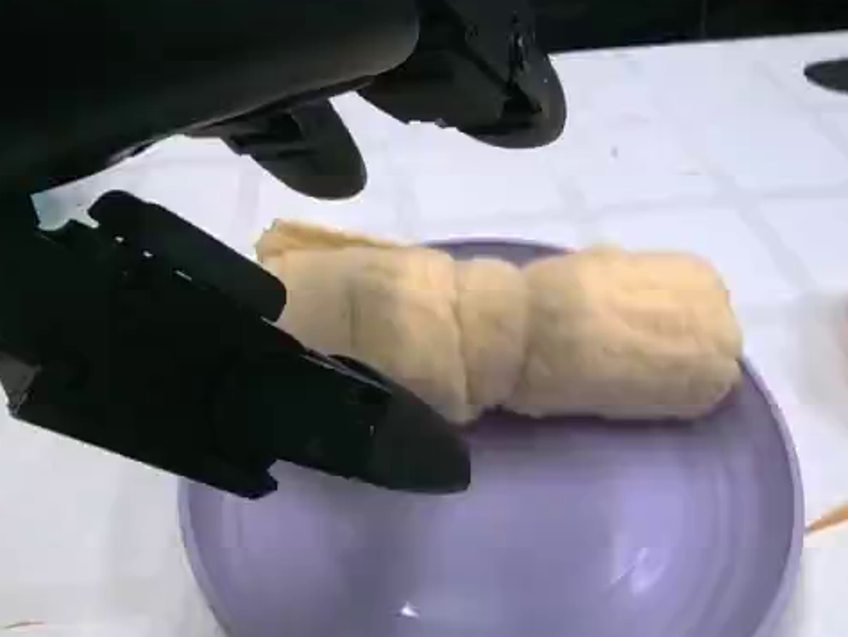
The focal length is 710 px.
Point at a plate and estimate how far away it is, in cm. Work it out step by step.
Location: (602, 541)
Edges: (214, 614), (800, 504)
Size in the image = sqrt((800 - 214)**2 + (614 - 504)**2) = 596 px
Real size ~ 17.3 cm
Distance from the camera = focal length * real size / size in the image = 710 * 17.3 / 596 = 20.6 cm
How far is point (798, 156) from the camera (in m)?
0.414
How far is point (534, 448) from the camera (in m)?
0.253
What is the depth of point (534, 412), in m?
0.251
